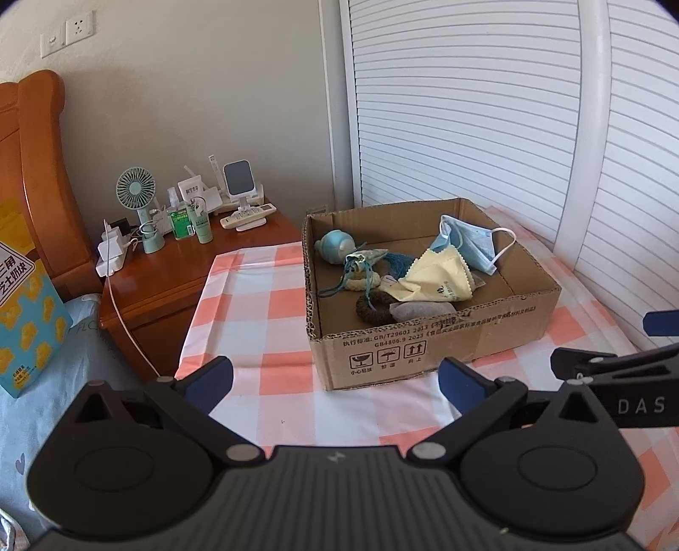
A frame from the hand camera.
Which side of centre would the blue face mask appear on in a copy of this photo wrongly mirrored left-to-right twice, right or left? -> Right
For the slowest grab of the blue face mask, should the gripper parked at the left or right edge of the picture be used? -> Left
